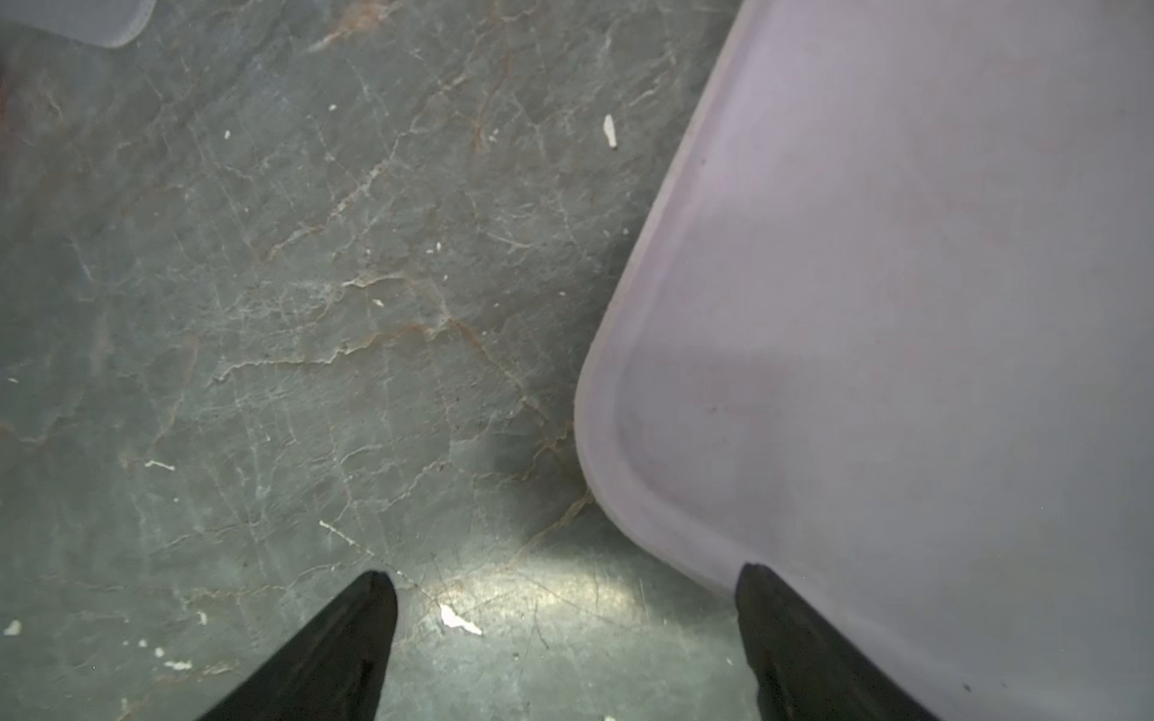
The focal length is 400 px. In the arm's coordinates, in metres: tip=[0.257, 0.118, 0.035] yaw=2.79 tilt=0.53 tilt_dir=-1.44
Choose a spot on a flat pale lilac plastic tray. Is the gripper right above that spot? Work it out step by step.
Flat pale lilac plastic tray: pixel (875, 281)
Spot straight below the gripper: (582, 540)
Gap right in the picture: about 0.075 m
Gap up in the picture: about 0.067 m
Picture right, in the arm's axes = (cos(yaw), sin(yaw)) = (cos(2.79), sin(2.79)) = (-0.939, 0.344)
Picture up, in the arm's axes = (-sin(yaw), cos(yaw)) = (-0.344, -0.939)
Move = gap right * picture right + gap up * picture up = 0.075 * (-0.939, 0.344) + 0.067 * (-0.344, -0.939) = (-0.093, -0.037) m
New position = tip + move = (0.257, 0.118) + (-0.093, -0.037) = (0.164, 0.081) m
Length of the move = sqrt((-0.093)^2 + (-0.037)^2) = 0.100 m
Lined up (within 0.02 m)? 0.100 >= 0.02, so no
